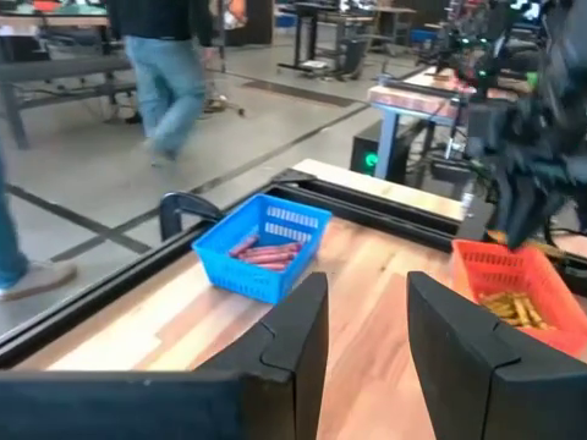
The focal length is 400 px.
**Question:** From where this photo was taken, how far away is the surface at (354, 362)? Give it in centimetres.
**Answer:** 38.0 centimetres.

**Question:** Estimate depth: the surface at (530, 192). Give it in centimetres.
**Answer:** 33.9 centimetres.

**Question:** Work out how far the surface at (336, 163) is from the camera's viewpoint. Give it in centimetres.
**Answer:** 314.1 centimetres.

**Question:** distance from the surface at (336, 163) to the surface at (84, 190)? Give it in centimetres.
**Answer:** 173.8 centimetres.

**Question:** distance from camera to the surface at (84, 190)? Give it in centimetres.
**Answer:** 251.0 centimetres.

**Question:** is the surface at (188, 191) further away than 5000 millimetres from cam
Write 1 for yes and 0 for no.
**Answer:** 0

